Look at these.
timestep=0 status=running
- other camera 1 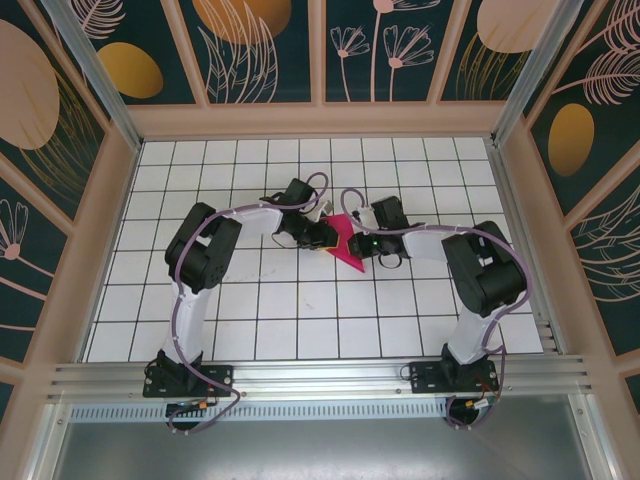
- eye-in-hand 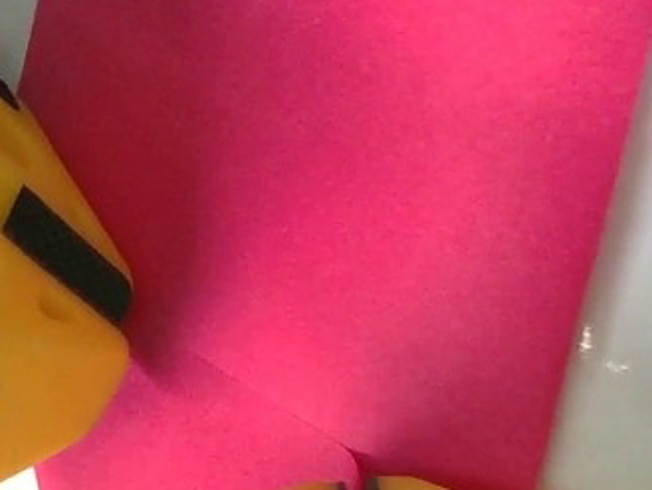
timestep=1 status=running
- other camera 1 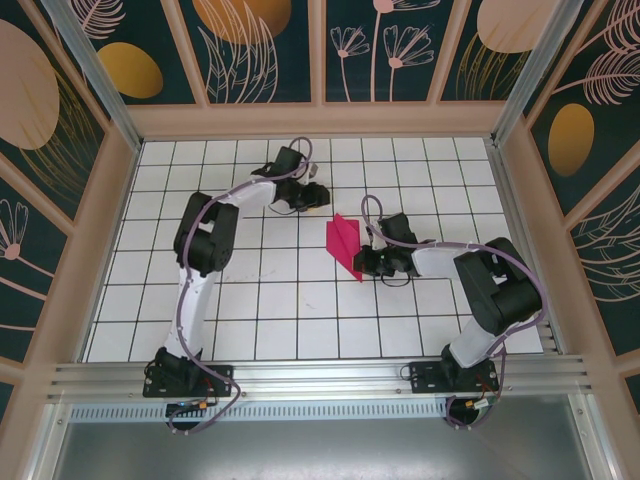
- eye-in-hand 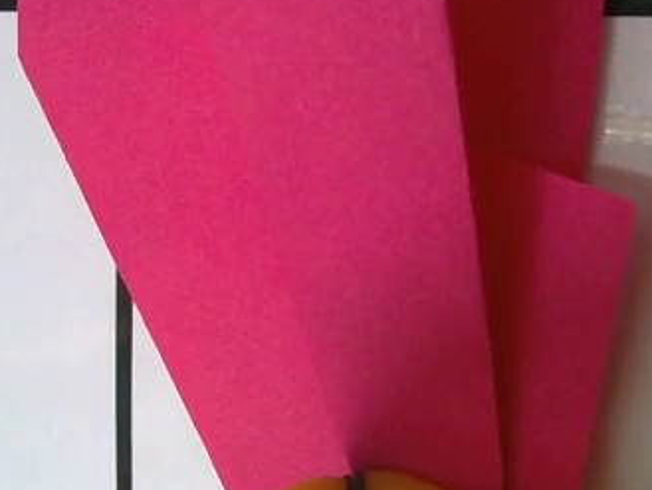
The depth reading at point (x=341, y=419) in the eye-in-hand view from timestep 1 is 89 millimetres.
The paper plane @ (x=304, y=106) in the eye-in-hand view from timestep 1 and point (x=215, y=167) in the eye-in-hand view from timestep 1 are 23 millimetres apart.
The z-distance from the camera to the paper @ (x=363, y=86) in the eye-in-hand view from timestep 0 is 102 millimetres.
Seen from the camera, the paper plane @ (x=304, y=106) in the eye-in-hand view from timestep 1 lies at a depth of 82 millimetres.
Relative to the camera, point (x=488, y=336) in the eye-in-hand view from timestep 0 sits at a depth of 93 millimetres.
